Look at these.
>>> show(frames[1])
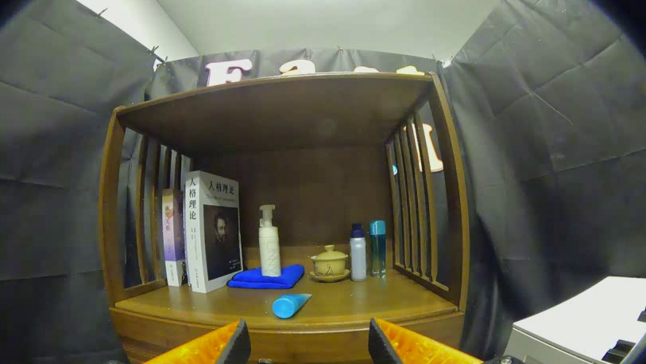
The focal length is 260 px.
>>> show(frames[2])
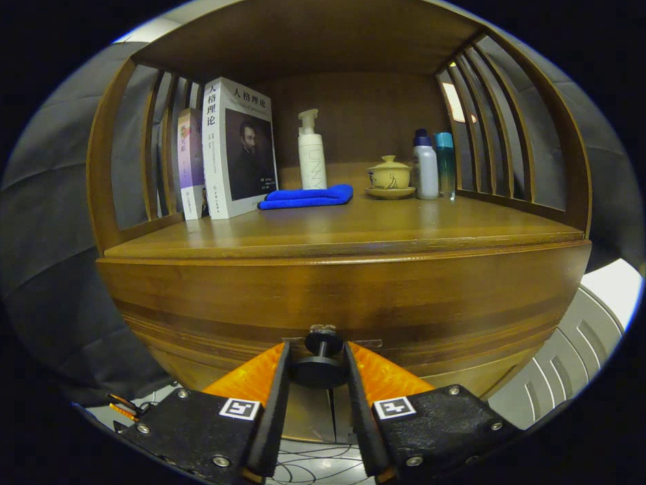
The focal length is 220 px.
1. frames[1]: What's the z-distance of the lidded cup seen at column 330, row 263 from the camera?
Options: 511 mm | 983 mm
511 mm
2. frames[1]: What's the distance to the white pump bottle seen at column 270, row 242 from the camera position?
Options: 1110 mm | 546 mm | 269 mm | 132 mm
546 mm
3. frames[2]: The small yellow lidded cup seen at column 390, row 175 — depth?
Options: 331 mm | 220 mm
331 mm
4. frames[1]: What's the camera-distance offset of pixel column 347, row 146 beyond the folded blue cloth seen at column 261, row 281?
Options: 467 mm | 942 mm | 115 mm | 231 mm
231 mm
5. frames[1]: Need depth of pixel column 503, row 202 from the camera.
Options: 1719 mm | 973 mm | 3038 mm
973 mm
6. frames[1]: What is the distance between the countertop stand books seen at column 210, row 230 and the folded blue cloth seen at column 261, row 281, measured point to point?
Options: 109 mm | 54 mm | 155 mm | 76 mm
155 mm
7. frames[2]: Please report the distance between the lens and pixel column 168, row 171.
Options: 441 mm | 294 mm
294 mm
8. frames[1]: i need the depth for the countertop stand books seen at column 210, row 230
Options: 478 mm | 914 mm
478 mm
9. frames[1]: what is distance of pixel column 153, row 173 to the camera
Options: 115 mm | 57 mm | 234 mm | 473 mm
473 mm
